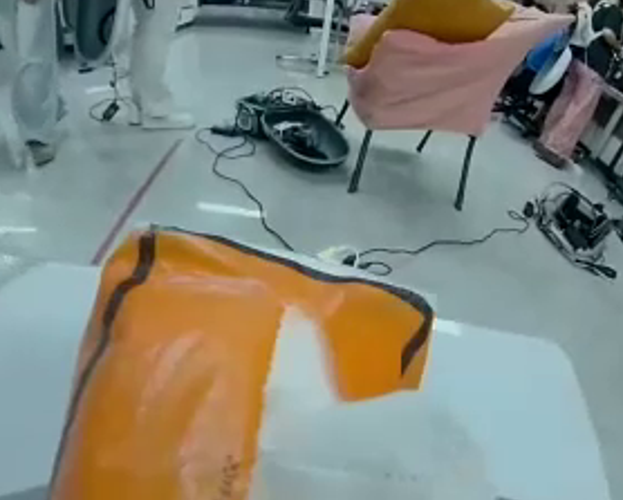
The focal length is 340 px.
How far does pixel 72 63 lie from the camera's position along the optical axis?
2.705 m

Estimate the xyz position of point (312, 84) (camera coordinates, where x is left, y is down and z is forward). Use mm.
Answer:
(-39, -1288, 2611)

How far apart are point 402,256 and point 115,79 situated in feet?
7.804

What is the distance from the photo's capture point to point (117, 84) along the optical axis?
2.125 m

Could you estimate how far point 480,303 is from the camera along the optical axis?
105.8 cm

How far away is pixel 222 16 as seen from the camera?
4.930m

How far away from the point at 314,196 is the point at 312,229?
0.702 feet

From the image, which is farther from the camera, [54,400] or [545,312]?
[545,312]

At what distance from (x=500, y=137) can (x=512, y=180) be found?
84.7cm

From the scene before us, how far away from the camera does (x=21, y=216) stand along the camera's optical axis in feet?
3.200

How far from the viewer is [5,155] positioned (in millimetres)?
1300

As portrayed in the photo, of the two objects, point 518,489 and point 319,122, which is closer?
point 518,489

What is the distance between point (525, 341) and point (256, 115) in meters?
1.485

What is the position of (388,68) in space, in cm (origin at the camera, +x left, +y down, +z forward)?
(-27.4, -61.6, 113.9)

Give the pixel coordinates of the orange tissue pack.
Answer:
[175,404]

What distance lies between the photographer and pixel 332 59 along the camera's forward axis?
3.231 metres

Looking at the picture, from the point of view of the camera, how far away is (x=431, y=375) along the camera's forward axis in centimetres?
29.2

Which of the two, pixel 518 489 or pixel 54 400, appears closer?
pixel 54 400
